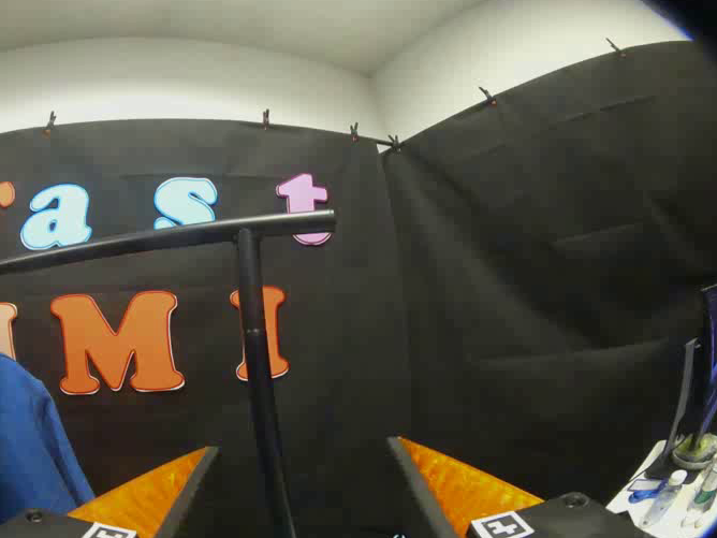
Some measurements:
How far back from the lens is the point at <356, 58>? Use centimeters. Around 183.2 cm.
Please tell me the depth of the point at <399, 201> as seen from the camera. Use centimeters. Around 143.7 cm.
Measure how far the point at <399, 201> and the point at <119, 413> are from each other. Use centimeters. Around 136.9 cm.
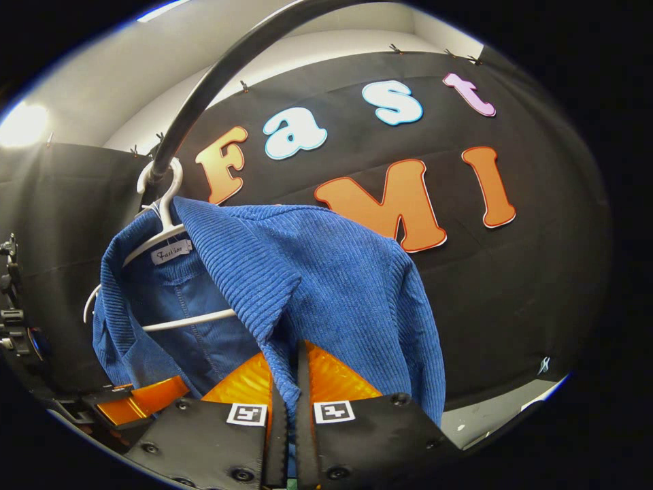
How far back from the lens is the point at <261, 165>? Use centimeters. Around 74.6 cm.
Please tell me the depth of the point at <403, 278> as seen from the camera. Use centimeters. Around 18.7 cm.
Measure how far the point at <226, 182> and the point at <338, 254> are from each other. Use centimeters. Around 78.9 cm.
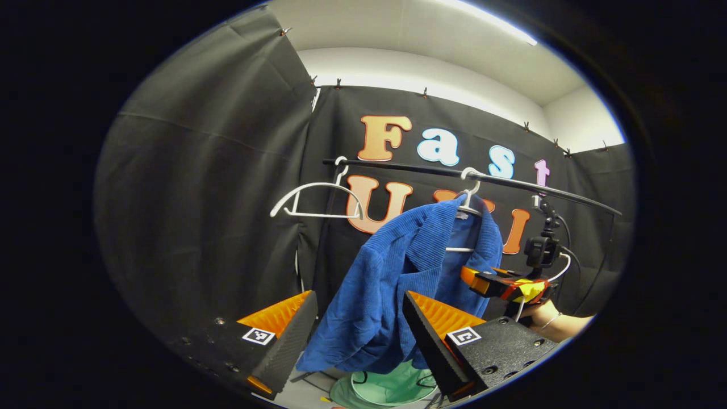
How far back from the lens is the point at <453, 89>? Use centimeters. Around 99.1 cm.
Please tell me the depth of the point at <281, 78> as seen from the camera. Use centimeters. Around 54.5 cm.
Measure how far the point at <400, 107> and the point at <453, 89> are from each other. Use centimeters. Around 59.8 cm.
